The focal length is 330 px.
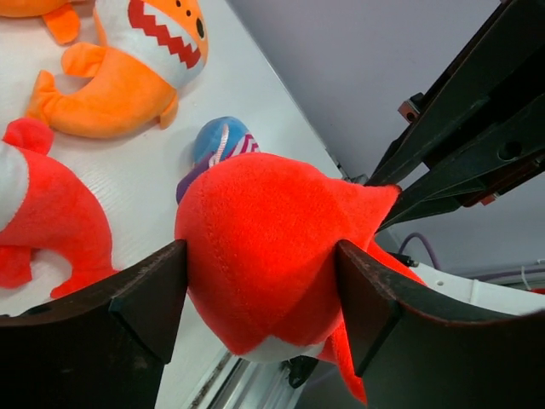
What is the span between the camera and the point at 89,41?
363mm

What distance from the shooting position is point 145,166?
0.372 metres

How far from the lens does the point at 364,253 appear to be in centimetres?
12.1

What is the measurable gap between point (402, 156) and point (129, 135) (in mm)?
312

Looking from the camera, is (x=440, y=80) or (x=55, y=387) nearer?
(x=55, y=387)

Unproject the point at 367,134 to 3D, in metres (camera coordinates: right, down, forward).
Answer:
(0.172, -0.140, 0.618)

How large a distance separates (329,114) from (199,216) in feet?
1.774

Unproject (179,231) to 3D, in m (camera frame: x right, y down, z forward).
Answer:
(-0.042, 0.010, 0.147)

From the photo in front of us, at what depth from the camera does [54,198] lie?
24.4 centimetres

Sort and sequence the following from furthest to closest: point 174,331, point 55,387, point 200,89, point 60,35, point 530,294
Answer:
point 200,89, point 60,35, point 530,294, point 174,331, point 55,387

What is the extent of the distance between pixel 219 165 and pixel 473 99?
0.377 ft

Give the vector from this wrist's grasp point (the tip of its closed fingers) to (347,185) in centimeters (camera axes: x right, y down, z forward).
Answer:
(3.9, -2.7, 0.1)

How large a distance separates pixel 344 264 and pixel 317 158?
1.582 feet

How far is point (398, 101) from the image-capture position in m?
0.557

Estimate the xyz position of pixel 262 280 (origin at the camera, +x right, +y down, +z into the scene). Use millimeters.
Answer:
(-5, 26, 124)

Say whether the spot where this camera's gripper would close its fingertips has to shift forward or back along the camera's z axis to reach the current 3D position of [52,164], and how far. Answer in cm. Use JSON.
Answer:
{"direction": "forward", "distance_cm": 9.9}

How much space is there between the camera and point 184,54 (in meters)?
0.346

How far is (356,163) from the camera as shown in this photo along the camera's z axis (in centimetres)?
66.4

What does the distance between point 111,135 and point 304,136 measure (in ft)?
1.098

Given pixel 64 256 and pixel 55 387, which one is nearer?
pixel 55 387

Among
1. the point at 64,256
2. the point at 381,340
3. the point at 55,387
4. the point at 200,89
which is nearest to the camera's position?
the point at 55,387

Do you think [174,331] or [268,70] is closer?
[174,331]

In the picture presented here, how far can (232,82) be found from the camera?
0.501 meters

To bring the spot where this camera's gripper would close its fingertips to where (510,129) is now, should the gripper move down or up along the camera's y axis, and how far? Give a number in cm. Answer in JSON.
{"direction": "up", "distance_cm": 5.0}

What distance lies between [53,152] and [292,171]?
0.282 meters

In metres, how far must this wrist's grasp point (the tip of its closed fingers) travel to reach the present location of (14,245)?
0.214

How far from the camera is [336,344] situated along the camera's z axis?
6.28 inches
